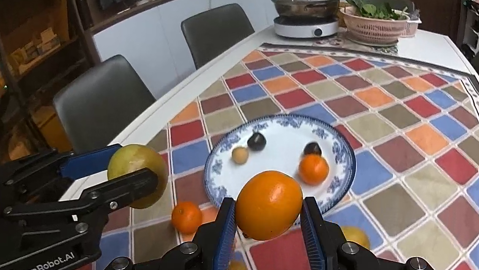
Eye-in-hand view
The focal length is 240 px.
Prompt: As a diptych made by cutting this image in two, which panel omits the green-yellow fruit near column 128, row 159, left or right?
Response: Right

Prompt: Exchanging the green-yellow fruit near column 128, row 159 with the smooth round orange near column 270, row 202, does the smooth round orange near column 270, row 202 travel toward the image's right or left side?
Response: Left

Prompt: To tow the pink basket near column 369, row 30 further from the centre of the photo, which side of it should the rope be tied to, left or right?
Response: Right

